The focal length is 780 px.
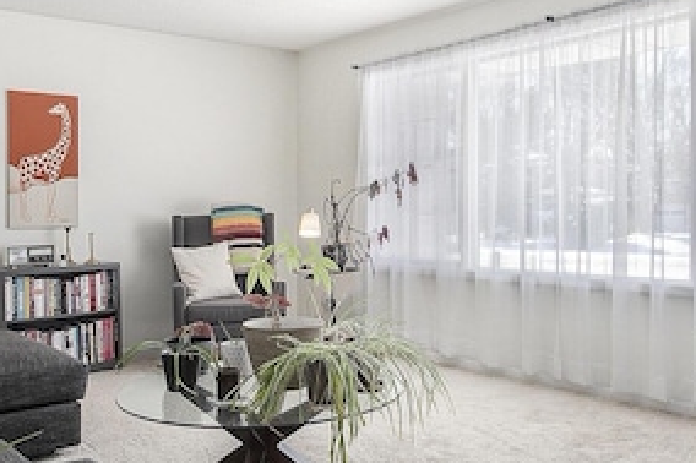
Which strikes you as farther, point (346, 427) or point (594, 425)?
point (594, 425)

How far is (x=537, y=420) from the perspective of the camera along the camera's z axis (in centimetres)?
396

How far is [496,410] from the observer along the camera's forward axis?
417 centimetres

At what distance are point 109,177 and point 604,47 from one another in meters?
3.53

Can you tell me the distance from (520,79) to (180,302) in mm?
2752

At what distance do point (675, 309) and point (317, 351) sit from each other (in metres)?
2.49

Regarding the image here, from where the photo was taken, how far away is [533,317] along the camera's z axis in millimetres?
4758

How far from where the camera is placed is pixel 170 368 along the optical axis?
2.95m

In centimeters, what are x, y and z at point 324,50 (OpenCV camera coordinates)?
(-19, -151, 644)

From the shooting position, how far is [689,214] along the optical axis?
3924 millimetres

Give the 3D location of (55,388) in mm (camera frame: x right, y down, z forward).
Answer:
(-1258, 673, 3369)

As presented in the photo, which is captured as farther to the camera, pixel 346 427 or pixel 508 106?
pixel 508 106

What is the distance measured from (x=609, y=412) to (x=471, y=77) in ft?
7.50

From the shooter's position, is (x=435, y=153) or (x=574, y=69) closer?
(x=574, y=69)

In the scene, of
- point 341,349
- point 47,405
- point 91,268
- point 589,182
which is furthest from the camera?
point 91,268

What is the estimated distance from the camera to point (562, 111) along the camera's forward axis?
4.52 metres

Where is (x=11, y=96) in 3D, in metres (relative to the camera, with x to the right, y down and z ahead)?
(-2.27, -0.91, 5.24)

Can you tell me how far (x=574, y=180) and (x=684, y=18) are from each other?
3.42ft

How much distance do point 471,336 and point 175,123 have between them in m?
2.79

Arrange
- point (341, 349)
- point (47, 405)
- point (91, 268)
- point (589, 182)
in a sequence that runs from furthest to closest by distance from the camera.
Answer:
point (91, 268)
point (589, 182)
point (47, 405)
point (341, 349)

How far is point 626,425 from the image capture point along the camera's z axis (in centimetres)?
385

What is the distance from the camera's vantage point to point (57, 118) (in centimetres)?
543

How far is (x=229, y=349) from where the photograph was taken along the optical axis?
3253 mm
